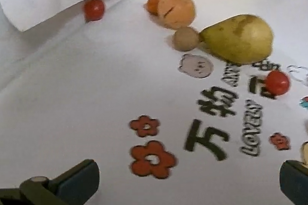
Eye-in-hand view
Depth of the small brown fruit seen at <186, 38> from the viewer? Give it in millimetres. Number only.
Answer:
284
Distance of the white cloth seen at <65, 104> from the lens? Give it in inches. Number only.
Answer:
8
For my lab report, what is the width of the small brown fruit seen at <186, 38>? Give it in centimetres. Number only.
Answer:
3
